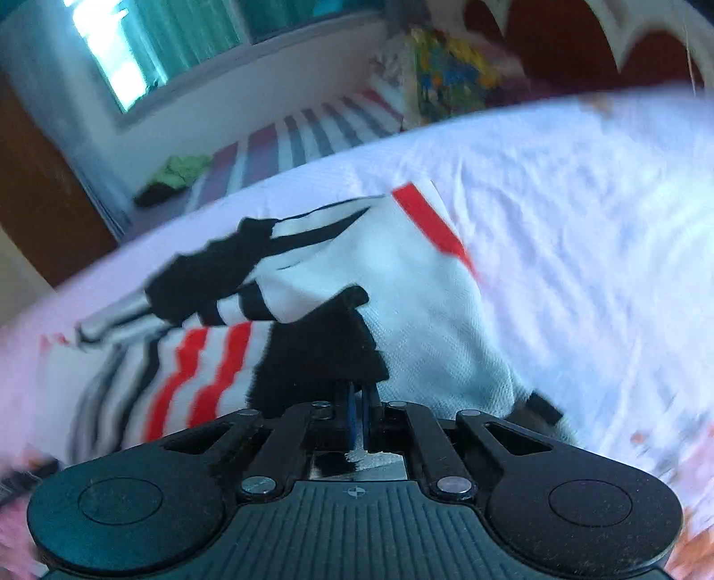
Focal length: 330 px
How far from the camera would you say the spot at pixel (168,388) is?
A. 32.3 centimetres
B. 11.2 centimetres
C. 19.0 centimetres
C. 19.0 centimetres

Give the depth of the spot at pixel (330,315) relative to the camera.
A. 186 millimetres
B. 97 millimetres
A. 186 millimetres

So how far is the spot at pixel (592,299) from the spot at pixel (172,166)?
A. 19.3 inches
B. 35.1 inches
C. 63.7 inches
C. 63.7 inches

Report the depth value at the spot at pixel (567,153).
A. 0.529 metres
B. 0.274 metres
B. 0.274 metres

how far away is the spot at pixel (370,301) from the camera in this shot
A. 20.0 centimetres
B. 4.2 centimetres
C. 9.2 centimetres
A. 20.0 centimetres

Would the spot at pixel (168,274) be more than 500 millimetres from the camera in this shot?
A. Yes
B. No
B. No

